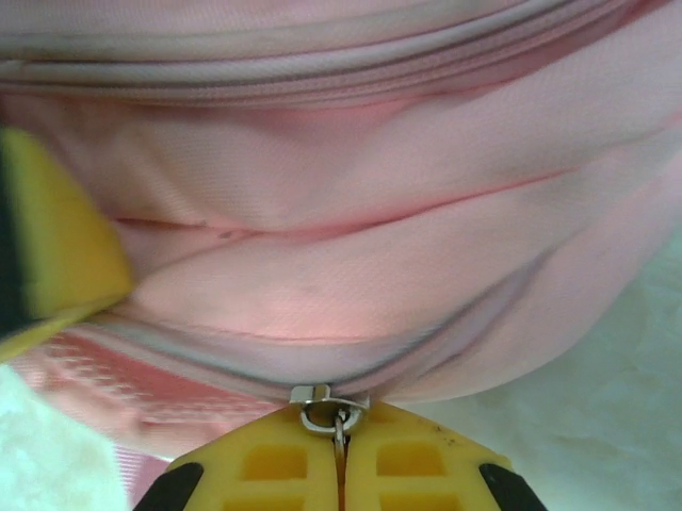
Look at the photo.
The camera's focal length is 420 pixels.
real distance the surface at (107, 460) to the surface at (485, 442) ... 6.0 inches
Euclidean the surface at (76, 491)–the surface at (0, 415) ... 2.0 inches
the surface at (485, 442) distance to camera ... 6.1 inches
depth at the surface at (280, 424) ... 3.0 inches
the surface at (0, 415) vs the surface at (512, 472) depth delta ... 4.9 inches
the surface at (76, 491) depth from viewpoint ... 6.8 inches
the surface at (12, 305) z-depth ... 2.4 inches
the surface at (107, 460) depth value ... 6.8 inches
